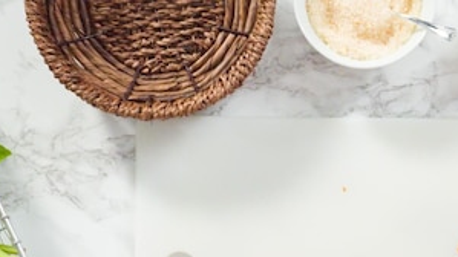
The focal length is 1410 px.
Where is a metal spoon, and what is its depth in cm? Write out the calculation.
Pixel: (431, 26)
Edges: (394, 11), (455, 34)
Span in the image = sqrt((455 - 394)^2 + (34 - 11)^2) = 65 px
Physical span: about 5.6 cm
Depth = focal length * physical span / span in the image = 1410 * 5.6 / 65 = 121.5 cm
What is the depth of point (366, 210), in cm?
124.5
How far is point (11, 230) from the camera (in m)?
1.23
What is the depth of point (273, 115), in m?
1.25
